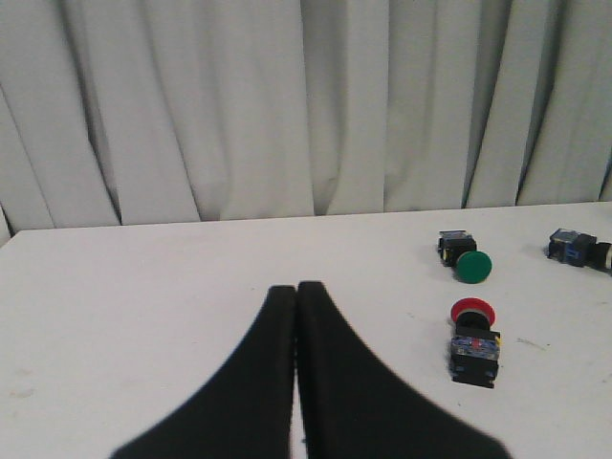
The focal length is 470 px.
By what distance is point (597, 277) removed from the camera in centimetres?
57.9

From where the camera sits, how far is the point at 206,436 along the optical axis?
62 mm

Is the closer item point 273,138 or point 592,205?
point 273,138

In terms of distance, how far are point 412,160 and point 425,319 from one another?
0.787 ft

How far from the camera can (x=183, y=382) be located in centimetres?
43.6

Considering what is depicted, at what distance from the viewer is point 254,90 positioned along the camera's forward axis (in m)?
0.604

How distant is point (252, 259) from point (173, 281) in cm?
10.9

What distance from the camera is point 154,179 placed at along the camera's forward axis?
0.690 meters

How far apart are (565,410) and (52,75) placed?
0.687 metres

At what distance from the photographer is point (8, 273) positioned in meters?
0.639

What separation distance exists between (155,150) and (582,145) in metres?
0.598

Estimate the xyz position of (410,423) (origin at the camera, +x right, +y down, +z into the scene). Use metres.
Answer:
(0.014, 0.030, 0.065)

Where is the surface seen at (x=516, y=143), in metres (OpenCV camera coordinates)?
(0.288, -0.088, 0.646)

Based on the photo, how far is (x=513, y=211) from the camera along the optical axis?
2.317 feet

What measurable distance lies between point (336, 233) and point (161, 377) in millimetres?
345

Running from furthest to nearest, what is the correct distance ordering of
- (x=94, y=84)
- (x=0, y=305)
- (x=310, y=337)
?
(x=94, y=84) > (x=0, y=305) > (x=310, y=337)

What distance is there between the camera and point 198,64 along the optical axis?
0.613m

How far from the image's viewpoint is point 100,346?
1.597 ft

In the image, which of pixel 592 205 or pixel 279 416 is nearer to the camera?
pixel 279 416

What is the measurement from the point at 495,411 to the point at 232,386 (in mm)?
382

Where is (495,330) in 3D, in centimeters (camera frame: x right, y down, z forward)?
(19.7, 12.7, 49.1)

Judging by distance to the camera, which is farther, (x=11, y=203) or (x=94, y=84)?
(x=11, y=203)

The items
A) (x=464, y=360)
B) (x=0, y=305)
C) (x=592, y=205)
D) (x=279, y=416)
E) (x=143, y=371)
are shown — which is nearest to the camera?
(x=279, y=416)
